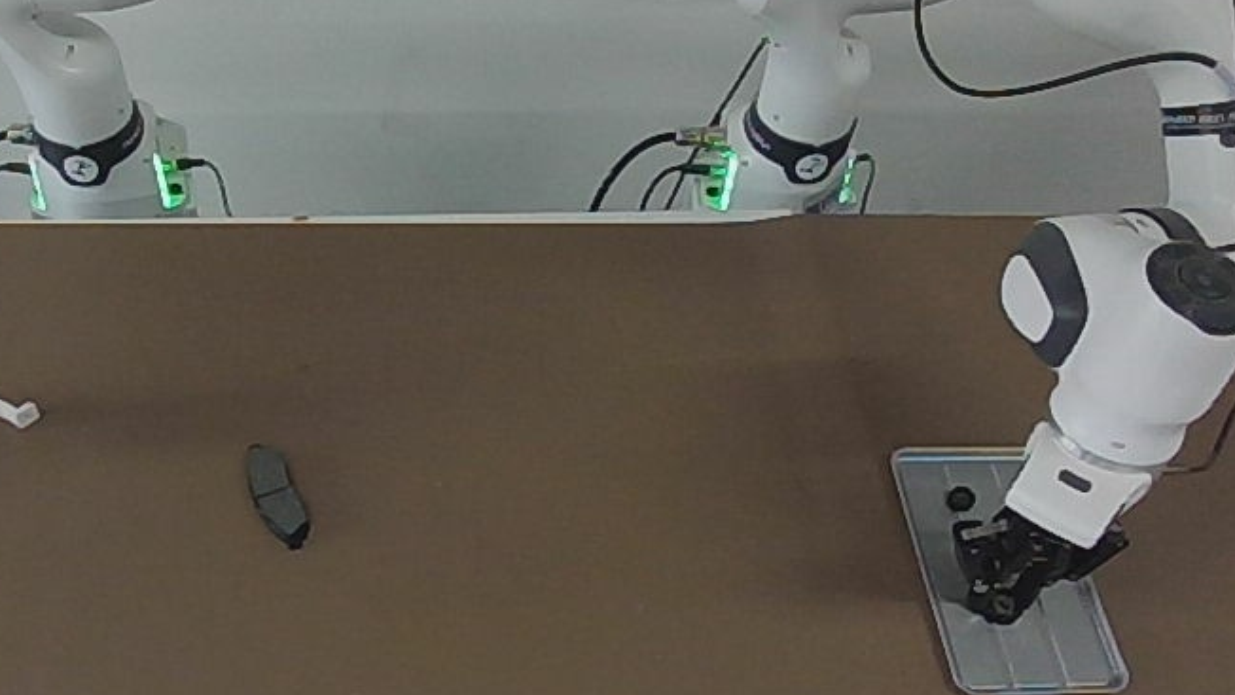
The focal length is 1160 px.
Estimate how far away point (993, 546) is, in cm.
90.5
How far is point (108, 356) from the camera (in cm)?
113.3
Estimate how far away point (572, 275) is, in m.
1.208
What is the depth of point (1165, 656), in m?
0.963
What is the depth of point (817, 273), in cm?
120.6
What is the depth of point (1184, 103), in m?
0.814
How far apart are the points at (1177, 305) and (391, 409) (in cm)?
63.8
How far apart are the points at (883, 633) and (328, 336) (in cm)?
58.1
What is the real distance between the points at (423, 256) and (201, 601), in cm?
44.7
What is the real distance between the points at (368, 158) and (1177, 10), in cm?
137.5
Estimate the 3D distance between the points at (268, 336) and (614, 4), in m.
0.928
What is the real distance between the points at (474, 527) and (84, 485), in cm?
35.2
